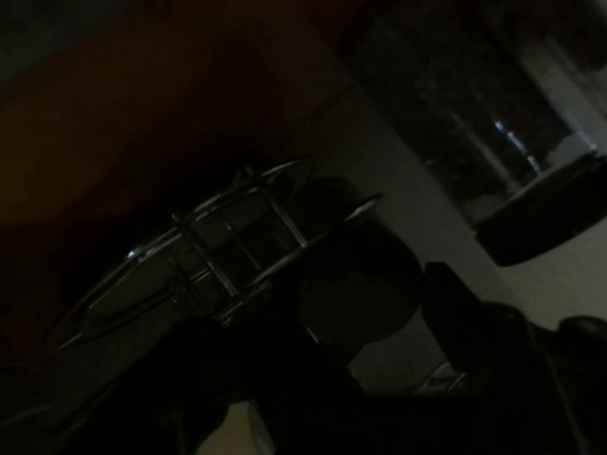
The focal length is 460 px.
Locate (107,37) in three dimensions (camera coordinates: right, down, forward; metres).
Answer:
(-0.036, -0.034, 0.082)

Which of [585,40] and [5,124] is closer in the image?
[5,124]

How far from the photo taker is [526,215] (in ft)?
0.46

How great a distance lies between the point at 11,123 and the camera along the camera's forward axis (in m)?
0.09

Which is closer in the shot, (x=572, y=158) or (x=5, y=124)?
(x=5, y=124)

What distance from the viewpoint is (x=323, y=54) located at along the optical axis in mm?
159

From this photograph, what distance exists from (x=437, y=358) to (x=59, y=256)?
0.22 meters

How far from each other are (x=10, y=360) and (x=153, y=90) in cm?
8.4

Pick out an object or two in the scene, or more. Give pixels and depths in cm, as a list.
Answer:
- laying spice bottle (364, 287): 15.9 cm

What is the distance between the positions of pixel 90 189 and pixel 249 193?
6.0cm

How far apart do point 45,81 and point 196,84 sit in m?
0.04

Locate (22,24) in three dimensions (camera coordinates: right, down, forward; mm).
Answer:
(-36, -26, 58)

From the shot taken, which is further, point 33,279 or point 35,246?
point 33,279

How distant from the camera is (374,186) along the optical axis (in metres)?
0.30

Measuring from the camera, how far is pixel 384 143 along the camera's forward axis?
0.30 m

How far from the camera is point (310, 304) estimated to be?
15.8cm

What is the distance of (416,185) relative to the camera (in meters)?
0.30

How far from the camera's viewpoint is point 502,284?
315 mm
